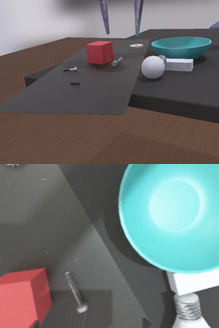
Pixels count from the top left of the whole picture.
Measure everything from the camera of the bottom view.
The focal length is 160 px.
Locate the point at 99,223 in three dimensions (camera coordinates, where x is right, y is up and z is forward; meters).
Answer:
(-0.014, 0.029, 0.209)

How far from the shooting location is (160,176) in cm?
20.4

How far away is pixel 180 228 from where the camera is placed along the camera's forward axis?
215 mm

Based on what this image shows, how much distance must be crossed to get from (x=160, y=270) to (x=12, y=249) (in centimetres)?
20.0

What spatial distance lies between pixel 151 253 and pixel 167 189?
3.28 inches

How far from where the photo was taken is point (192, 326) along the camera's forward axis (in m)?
0.20

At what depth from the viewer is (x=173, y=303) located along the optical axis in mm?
232

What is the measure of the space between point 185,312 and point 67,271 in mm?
146

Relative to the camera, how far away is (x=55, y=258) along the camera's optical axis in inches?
8.22

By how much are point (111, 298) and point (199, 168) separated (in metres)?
0.19

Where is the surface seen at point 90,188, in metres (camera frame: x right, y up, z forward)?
(-0.024, 0.072, 0.203)

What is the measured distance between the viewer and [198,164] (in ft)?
0.65

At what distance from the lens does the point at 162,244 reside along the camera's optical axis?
0.681 feet

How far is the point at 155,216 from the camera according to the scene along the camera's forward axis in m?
0.21

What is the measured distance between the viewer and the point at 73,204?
0.20 m

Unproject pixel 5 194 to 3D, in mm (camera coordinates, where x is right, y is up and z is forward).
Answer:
(-134, 67, 193)
